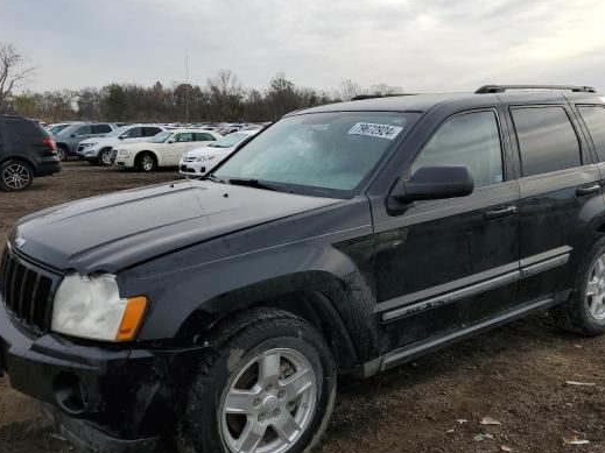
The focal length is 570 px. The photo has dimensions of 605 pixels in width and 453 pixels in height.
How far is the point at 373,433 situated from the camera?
3.03m

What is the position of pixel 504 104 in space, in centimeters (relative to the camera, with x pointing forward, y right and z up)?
(372, 130, 79)

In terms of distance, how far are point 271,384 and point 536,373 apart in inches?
82.0

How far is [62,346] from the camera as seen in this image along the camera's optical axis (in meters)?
2.27

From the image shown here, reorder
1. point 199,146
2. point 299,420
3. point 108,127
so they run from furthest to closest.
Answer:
point 108,127
point 199,146
point 299,420

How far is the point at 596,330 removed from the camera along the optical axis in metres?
4.30

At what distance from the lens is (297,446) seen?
105 inches

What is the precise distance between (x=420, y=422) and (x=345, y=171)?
144 cm

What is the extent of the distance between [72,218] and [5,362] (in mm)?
798

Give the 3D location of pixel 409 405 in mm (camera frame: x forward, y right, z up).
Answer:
(3328, 626, -1048)

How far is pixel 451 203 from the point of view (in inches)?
126

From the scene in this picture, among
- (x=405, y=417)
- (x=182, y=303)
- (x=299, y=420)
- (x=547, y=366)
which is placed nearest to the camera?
(x=182, y=303)

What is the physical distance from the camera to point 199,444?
2.34m

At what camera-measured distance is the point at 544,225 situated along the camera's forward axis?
373 centimetres

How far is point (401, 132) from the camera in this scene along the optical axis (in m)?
3.21

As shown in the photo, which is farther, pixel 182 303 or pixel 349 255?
pixel 349 255

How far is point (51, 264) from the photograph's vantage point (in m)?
2.45

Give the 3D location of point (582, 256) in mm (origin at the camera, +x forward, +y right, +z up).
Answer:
(4069, 1990, -216)

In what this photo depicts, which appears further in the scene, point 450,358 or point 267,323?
point 450,358

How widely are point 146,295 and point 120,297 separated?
96 millimetres

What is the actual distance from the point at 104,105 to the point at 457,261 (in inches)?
3133

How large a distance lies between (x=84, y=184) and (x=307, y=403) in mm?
14482
